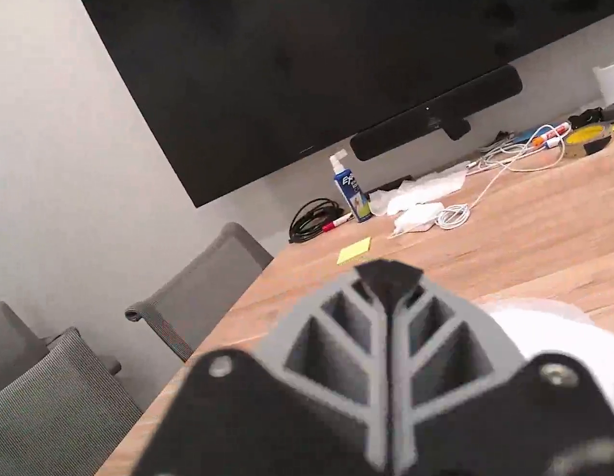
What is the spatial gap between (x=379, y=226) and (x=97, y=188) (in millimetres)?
1210

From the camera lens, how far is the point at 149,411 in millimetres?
874

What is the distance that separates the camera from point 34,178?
1.951 meters

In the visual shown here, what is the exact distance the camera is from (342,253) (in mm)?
1083

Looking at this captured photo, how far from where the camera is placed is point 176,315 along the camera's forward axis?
1.096m

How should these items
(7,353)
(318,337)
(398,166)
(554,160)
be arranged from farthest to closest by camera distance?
(7,353) → (398,166) → (554,160) → (318,337)

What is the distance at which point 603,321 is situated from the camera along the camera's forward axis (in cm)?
45.3

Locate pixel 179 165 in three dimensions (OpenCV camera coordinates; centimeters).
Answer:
(-39.7, -21.4, 148.4)

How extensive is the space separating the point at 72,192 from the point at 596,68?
73.57 inches

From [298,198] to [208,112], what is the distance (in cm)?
38.9

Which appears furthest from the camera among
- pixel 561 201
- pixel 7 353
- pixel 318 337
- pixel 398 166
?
pixel 7 353

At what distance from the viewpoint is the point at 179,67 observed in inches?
52.15

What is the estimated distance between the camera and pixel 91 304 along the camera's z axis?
84.70 inches

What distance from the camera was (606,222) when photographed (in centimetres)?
60.0

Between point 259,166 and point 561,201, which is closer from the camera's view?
point 561,201

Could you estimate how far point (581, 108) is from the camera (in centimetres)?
110.3

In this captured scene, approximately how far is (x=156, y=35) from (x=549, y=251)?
1.189m

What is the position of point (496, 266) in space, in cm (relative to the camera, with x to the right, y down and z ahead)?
(27.2, 5.0, 66.6)

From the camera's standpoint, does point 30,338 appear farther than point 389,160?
Yes

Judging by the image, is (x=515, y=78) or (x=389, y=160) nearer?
(x=515, y=78)

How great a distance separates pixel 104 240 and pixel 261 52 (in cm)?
111.6

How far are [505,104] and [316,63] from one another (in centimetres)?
52.1

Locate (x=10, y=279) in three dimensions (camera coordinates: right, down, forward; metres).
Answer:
(-1.423, 0.224, 2.323)
